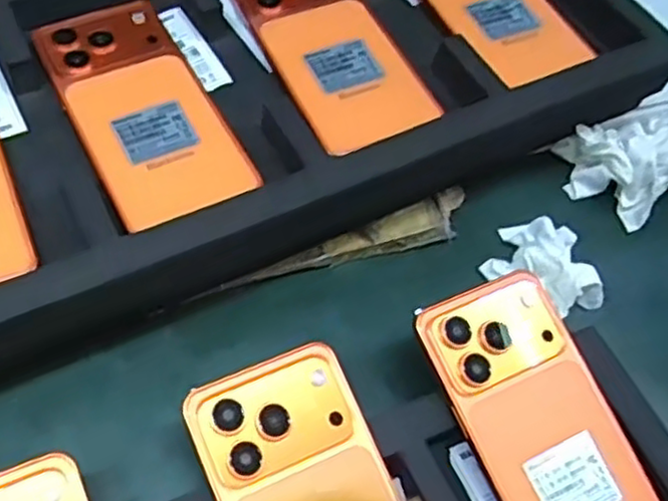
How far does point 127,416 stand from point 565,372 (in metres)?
0.23

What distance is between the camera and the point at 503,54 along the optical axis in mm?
435

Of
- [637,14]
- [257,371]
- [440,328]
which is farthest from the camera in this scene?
[637,14]

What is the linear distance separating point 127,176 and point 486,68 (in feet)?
0.70

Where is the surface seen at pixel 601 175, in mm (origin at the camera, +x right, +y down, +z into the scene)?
(172, -48, 470)

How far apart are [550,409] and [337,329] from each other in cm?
12.4

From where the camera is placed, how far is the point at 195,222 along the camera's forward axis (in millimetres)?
359

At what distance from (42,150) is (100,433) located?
153 millimetres

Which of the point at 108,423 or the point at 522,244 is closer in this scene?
the point at 108,423

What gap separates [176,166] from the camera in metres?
0.37

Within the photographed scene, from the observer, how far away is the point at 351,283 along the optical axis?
0.42 meters

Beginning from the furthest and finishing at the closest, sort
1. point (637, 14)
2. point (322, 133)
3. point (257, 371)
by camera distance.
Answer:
point (637, 14) → point (322, 133) → point (257, 371)

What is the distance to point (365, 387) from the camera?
401 millimetres

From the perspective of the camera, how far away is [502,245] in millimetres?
453

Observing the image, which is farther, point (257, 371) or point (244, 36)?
point (244, 36)

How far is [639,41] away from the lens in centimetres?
43.2

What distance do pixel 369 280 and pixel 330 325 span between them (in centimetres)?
3.8

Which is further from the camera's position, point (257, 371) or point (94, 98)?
point (94, 98)

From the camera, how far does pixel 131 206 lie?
0.35 m

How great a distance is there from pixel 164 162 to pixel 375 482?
0.639 ft

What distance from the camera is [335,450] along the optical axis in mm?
322

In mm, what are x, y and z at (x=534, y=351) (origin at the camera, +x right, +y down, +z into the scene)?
(102, 52, 367)

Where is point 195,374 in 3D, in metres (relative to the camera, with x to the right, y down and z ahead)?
(-0.076, 0.068, 0.377)
